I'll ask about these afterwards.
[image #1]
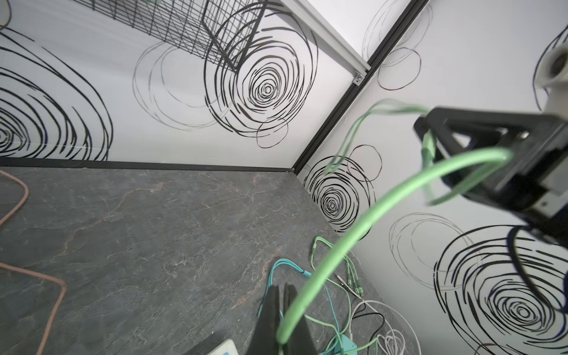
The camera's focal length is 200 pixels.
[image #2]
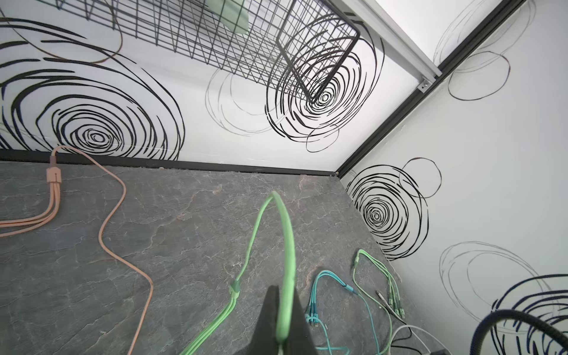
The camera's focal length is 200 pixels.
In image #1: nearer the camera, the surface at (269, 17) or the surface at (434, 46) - the surface at (269, 17)
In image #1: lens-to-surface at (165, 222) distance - 0.39m
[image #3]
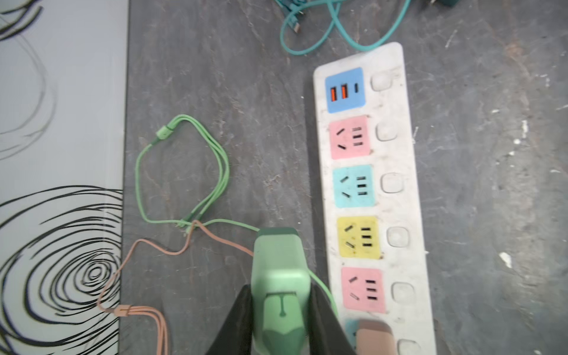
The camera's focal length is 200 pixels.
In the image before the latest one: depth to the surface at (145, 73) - 0.34m
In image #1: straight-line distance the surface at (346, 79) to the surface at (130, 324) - 0.75m
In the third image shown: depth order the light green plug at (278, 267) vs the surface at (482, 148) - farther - the surface at (482, 148)
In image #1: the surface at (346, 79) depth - 0.65m
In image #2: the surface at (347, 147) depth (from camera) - 0.74m
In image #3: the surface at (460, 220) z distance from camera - 0.17m
